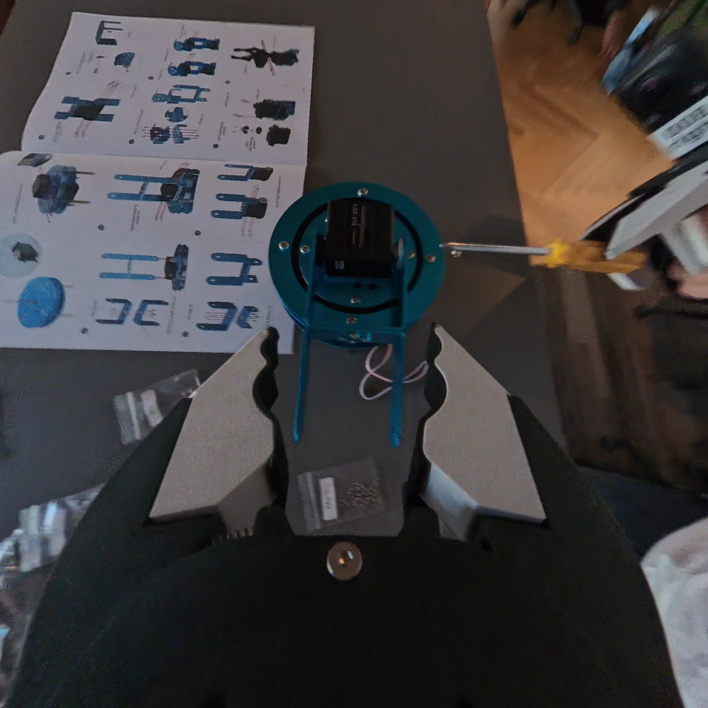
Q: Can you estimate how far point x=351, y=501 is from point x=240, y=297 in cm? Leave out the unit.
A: 19.8
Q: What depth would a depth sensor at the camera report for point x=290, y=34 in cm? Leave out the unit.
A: 36.1
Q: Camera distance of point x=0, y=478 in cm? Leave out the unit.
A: 22.2
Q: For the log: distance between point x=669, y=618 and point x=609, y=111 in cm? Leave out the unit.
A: 272.1
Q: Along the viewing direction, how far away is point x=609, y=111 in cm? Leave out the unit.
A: 187.8
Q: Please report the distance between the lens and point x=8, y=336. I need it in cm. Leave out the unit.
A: 25.0
